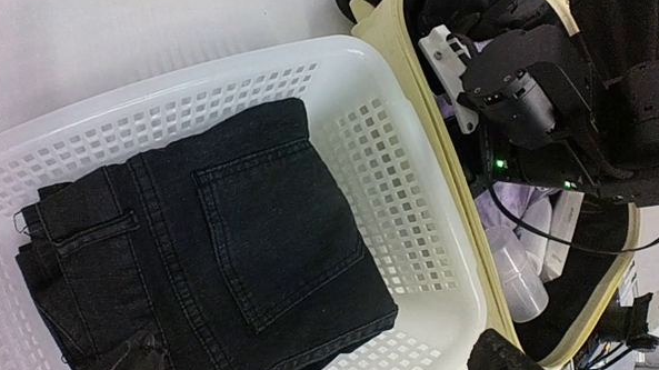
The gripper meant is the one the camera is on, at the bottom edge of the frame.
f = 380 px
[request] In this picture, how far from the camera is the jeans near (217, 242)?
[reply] 24.7 cm.
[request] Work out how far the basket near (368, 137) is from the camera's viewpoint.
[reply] 29.4 cm.
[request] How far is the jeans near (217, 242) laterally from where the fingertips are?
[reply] 6.9 cm left.
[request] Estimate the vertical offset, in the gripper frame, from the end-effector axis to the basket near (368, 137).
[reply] 2.1 cm down.
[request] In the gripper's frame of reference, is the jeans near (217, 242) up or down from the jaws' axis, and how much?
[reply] 6.8 cm down.
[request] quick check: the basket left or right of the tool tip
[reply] Right.
